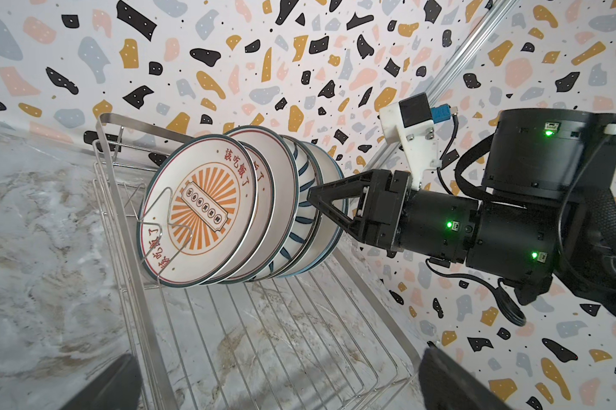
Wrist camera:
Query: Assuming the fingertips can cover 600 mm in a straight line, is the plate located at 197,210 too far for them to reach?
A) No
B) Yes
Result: A)
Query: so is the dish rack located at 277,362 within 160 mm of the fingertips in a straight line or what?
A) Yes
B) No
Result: B)
